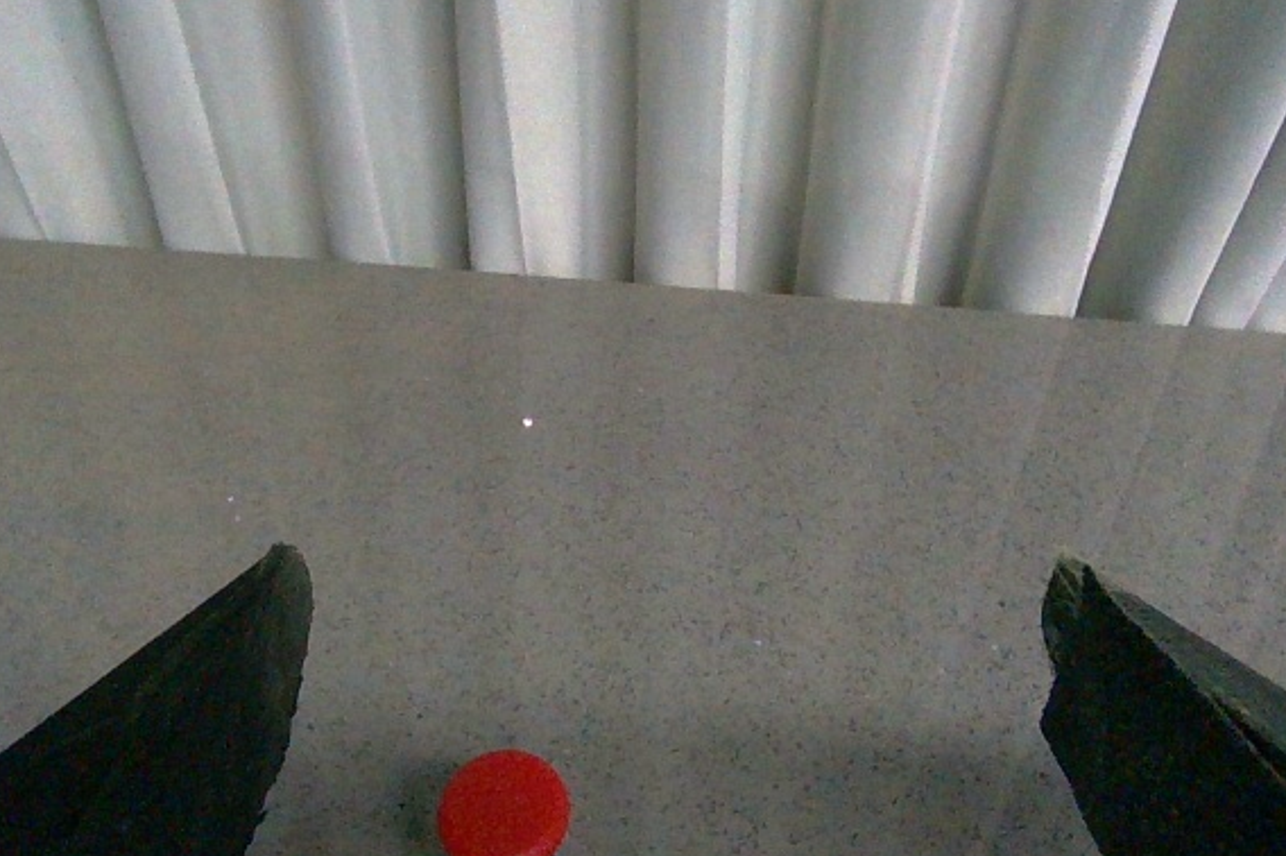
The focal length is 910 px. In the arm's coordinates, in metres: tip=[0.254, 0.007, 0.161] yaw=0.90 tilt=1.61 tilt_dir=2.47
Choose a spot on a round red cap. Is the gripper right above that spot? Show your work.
Round red cap: pixel (501, 816)
Spot straight below the gripper: below the image
Offset right in the image ≈ -0.030 m
Offset up in the image ≈ 0.089 m
Image right, in the arm's axes = (cos(yaw), sin(yaw)) = (cos(0.90), sin(0.90)) = (0.622, 0.783)
Image up, in the arm's axes = (-sin(yaw), cos(yaw)) = (-0.783, 0.622)
Move = offset right * image right + offset up * image up = -0.030 * (0.622, 0.783) + 0.089 * (-0.783, 0.622) = (-0.088, 0.032) m
Goal = tip + move = (0.254, 0.007) + (-0.088, 0.032) = (0.166, 0.039) m
Length of the move = sqrt((-0.088)^2 + 0.032^2) = 0.094 m
Lined up (within 0.02 m)? 0.094 >= 0.02, so no
